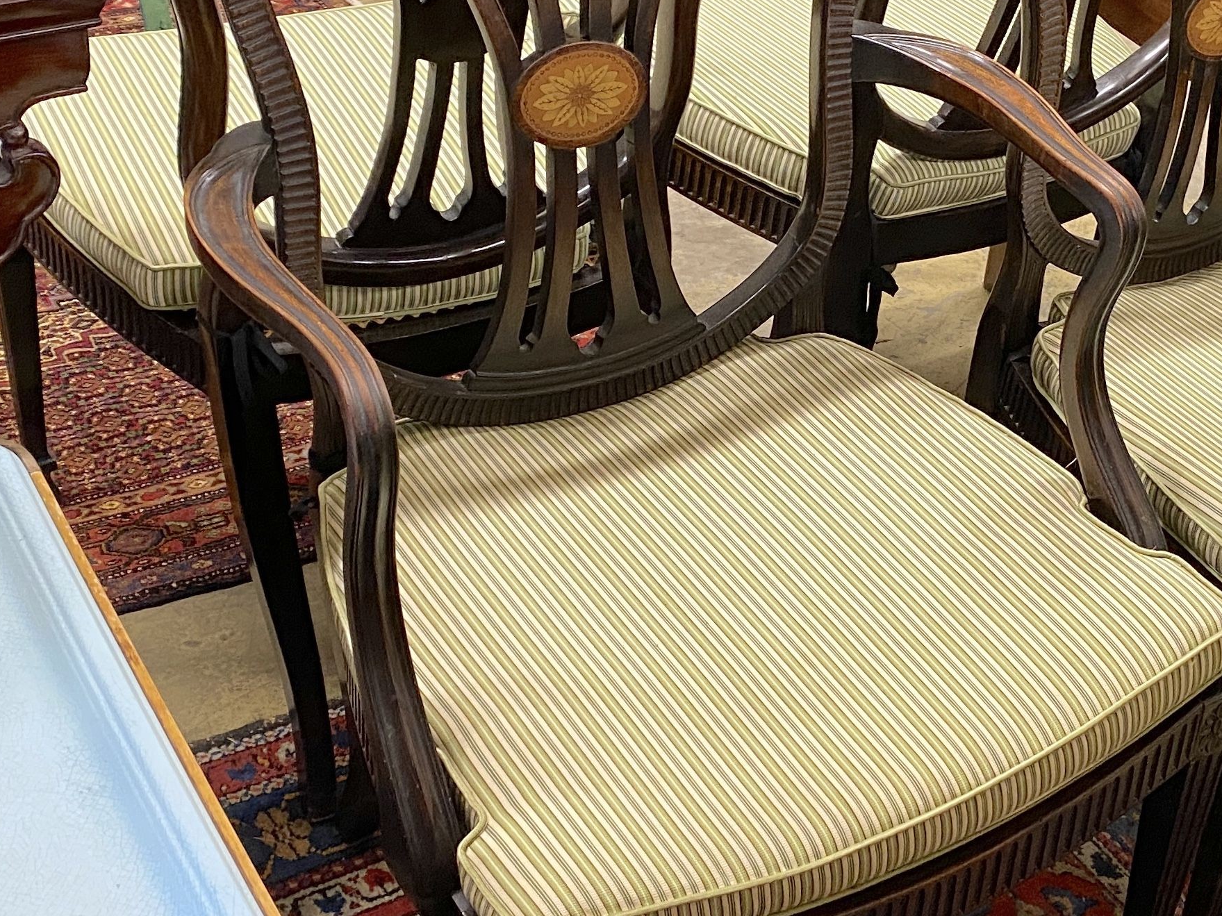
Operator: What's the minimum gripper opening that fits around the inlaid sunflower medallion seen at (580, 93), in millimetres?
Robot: I'd put it at 87 millimetres.
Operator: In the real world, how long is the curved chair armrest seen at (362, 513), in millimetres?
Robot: Approximately 461 millimetres.
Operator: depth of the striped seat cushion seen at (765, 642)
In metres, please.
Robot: Roughly 1.790 metres from the viewpoint.
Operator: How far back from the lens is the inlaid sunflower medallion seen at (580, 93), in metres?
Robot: I'd say 1.850 metres.
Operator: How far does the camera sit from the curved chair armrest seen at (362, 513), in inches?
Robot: Around 65.2 inches.
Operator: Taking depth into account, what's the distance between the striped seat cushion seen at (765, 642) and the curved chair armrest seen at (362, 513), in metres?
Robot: I'd say 0.273 metres.
